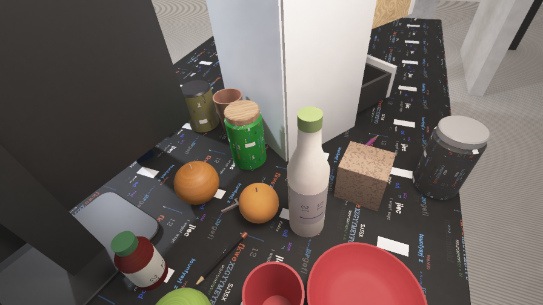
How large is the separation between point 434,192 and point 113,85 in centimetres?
55.5

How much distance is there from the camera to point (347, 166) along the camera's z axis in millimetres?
453

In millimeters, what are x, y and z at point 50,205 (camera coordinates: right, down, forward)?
(-293, 70, 360)

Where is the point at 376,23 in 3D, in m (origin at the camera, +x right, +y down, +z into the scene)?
(0.205, -0.253, 0.530)

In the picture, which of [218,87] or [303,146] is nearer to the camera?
[303,146]

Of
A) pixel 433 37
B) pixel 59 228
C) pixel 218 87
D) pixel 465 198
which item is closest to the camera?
pixel 59 228

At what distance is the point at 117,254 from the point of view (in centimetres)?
35.0

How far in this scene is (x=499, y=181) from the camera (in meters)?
1.484

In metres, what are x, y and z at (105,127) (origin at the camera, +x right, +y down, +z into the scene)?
(-0.254, -0.039, 0.416)

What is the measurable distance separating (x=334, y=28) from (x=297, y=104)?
13.9cm

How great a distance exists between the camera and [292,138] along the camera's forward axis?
0.545 metres

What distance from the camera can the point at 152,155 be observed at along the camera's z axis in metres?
0.626

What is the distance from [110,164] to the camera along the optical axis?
44.3cm

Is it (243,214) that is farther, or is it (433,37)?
(433,37)

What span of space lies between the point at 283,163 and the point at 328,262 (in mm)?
237

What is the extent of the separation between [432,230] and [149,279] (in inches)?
17.64

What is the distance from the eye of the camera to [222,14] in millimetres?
533

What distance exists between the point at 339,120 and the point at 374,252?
30.1 cm

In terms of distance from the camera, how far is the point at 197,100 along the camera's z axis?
0.611 m

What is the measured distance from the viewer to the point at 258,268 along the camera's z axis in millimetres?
339

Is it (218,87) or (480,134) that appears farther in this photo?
(218,87)

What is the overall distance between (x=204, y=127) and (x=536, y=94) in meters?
2.582

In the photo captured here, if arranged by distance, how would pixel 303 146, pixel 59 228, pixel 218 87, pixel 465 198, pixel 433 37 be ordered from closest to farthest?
pixel 303 146 → pixel 59 228 → pixel 218 87 → pixel 433 37 → pixel 465 198
